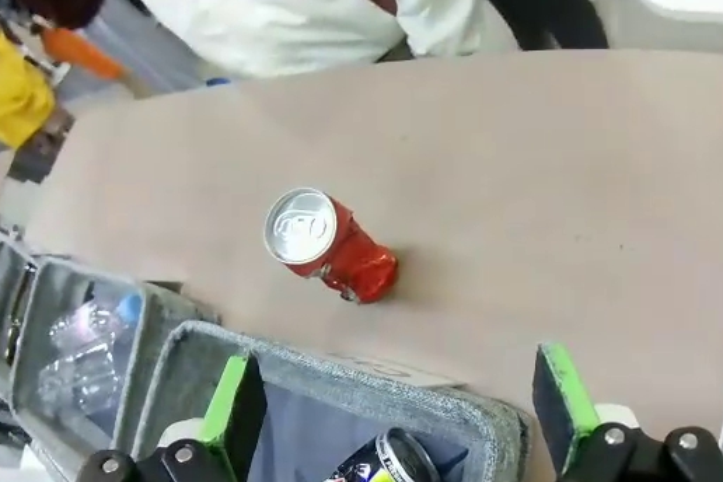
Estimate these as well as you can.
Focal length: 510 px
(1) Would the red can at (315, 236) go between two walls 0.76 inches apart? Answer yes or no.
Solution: No
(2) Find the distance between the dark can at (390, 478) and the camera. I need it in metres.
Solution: 0.282
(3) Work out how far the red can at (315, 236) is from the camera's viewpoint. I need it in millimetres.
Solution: 315
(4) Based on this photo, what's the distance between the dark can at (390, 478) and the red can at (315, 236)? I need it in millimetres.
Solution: 158
